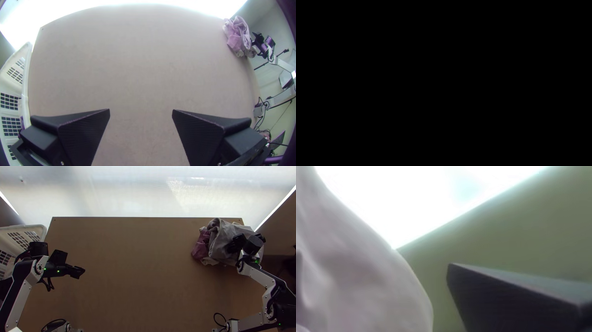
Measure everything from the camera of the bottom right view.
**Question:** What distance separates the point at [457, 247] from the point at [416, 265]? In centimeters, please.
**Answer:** They're about 12.6 cm apart.

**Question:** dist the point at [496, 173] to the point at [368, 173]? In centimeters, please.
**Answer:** They're about 28.9 cm apart.

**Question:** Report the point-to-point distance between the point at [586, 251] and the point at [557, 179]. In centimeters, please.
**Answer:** My estimate is 39.9 cm.

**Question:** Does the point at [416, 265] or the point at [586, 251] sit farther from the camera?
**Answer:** The more distant is the point at [586, 251].

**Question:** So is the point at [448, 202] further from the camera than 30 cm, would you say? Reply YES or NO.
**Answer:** YES

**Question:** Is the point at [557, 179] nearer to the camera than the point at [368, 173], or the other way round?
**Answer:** The point at [368, 173] sits closer.

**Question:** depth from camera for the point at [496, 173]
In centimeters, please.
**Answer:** I'd say 58.1 cm.

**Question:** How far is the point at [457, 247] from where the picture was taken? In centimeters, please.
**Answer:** That's 72.6 cm.

